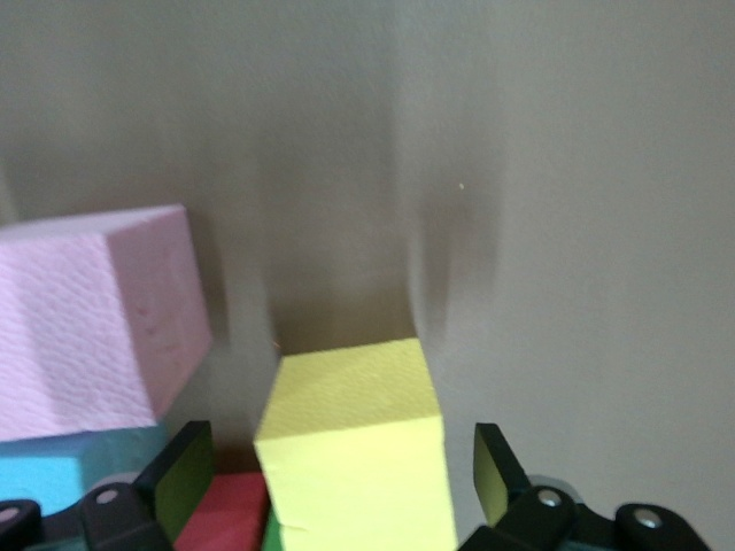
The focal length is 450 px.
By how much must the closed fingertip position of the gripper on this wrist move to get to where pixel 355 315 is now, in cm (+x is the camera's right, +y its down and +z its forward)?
(0.4, -4.7, 2.8)

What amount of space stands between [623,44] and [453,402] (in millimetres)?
161

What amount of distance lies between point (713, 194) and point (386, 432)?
167 millimetres

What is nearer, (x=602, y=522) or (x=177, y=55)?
(x=602, y=522)

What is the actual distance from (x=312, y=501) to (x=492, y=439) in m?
0.059

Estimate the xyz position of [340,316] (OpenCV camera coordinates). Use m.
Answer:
(-0.013, 0.015, 0.193)

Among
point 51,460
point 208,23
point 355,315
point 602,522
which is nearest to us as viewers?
point 602,522

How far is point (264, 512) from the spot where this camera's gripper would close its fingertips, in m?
0.064

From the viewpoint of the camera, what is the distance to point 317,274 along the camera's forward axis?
187 mm

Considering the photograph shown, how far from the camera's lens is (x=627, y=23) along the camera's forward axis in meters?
0.163

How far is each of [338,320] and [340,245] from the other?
1.32 inches

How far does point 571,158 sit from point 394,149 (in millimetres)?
71

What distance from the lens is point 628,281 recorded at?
0.192 metres

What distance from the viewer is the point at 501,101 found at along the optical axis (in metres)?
0.170

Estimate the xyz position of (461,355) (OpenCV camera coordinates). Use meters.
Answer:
(0.040, 0.034, 0.200)

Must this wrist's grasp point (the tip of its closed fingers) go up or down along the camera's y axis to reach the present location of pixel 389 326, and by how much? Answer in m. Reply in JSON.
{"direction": "up", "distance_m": 0.042}

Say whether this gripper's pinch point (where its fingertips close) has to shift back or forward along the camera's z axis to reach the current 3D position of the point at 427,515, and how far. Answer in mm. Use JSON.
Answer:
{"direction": "back", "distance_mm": 24}

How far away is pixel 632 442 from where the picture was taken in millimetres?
216

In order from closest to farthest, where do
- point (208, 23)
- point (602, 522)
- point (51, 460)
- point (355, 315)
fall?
point (602, 522) → point (51, 460) → point (208, 23) → point (355, 315)

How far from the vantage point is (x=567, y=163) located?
17.7 cm

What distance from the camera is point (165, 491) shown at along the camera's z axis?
0.386ft

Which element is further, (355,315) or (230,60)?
(355,315)

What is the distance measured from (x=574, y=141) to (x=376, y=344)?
0.115m

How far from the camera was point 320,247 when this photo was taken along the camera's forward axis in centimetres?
18.4

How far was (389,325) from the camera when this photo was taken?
0.195 m

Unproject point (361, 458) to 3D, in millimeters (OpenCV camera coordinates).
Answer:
(-3, 54, 134)

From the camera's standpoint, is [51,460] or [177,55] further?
[177,55]
